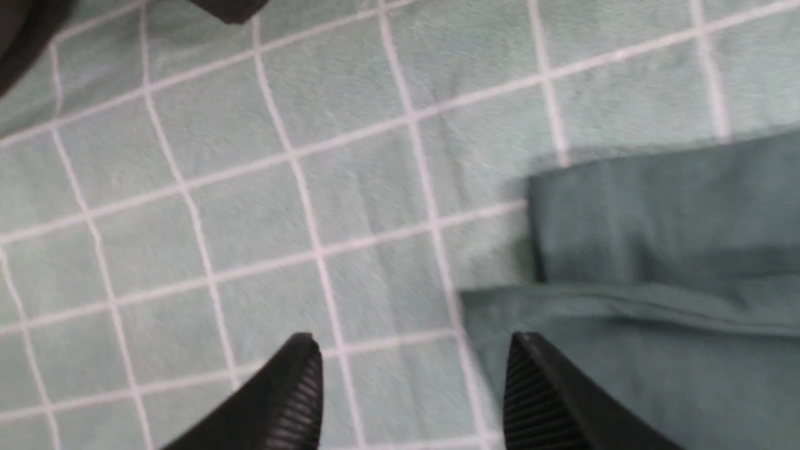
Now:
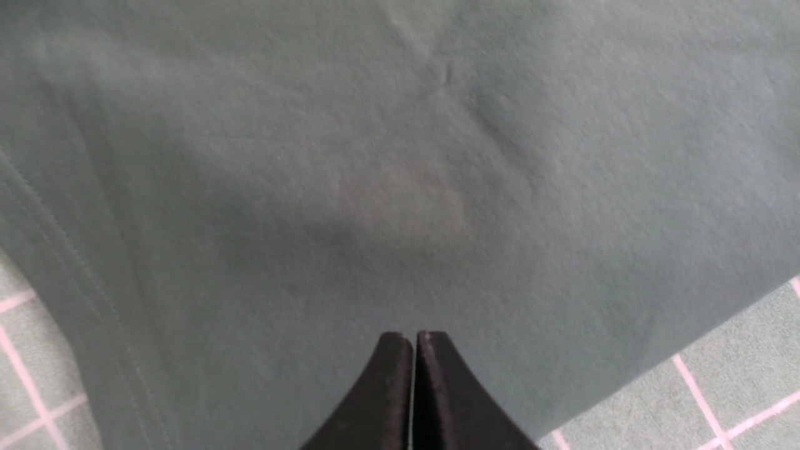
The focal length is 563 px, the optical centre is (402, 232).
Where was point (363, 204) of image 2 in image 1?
out of view
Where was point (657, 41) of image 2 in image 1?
out of view
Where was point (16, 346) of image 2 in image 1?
out of view
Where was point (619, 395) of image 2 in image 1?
out of view
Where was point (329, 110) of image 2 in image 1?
out of view
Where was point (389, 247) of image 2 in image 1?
out of view
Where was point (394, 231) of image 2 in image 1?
out of view
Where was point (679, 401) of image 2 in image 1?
out of view
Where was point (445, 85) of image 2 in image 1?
out of view
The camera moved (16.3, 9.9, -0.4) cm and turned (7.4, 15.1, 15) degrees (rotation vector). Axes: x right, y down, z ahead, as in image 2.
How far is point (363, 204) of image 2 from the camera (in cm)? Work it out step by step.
In image 1: out of view, so can't triangulate
Depth by eye ≈ 19.1 cm
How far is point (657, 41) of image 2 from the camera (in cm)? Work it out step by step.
In image 1: out of view, so can't triangulate
Depth by eye ≈ 19.2 cm
